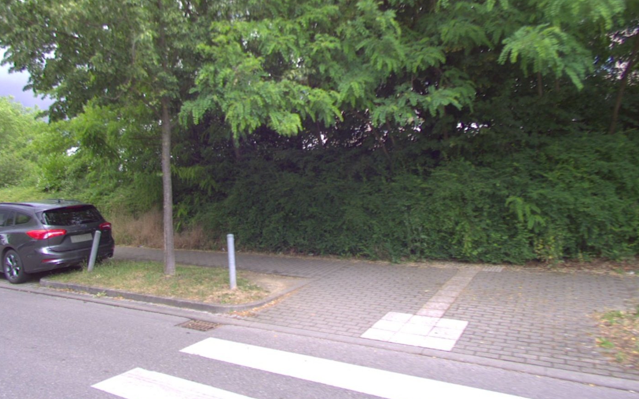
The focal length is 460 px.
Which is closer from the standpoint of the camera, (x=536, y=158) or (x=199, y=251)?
(x=536, y=158)

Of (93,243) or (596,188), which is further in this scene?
(93,243)

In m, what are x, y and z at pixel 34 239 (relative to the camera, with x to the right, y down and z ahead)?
(-5.04, 0.69, 7.65)

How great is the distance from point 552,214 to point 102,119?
35.9 ft

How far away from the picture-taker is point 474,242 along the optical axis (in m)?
8.10

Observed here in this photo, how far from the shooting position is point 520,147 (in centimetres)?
911

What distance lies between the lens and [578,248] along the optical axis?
8069mm

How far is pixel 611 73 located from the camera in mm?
9778

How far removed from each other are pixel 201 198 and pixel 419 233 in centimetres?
591

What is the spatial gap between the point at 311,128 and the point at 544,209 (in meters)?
6.03

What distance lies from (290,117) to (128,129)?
617cm

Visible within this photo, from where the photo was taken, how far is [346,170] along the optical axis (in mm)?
10380

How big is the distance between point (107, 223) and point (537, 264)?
25.7 ft

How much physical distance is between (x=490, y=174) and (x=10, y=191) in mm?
18832

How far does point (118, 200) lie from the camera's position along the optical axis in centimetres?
1412

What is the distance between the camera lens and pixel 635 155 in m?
7.66

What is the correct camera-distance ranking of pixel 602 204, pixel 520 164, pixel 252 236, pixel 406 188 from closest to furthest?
pixel 602 204 < pixel 520 164 < pixel 406 188 < pixel 252 236

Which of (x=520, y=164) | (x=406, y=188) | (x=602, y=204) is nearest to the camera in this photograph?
(x=602, y=204)

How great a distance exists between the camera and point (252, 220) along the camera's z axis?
1043cm

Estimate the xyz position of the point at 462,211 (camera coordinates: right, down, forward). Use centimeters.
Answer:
(248, 21, 832)

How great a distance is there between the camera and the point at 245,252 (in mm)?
10185

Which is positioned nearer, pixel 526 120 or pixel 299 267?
pixel 299 267

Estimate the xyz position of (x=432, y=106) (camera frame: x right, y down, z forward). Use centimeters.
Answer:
(163, -131, 690)
